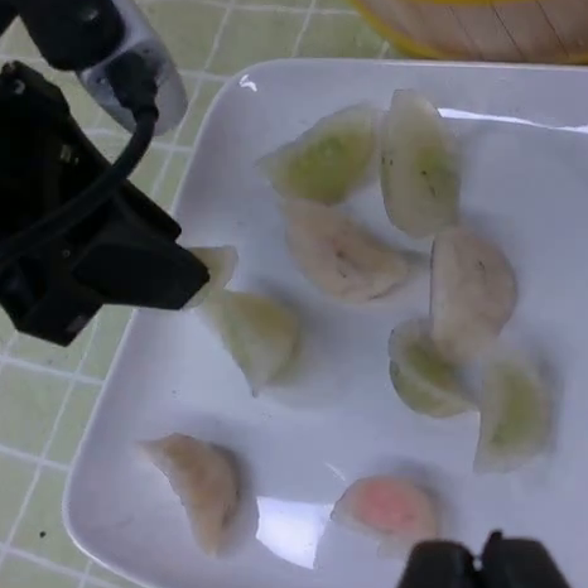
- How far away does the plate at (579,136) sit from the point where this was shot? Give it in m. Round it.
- 0.45 meters.
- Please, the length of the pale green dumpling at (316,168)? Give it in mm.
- 50 millimeters.
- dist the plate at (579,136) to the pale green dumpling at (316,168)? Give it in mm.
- 113 millimeters.
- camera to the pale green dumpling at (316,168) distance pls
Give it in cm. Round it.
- 48 centimeters.
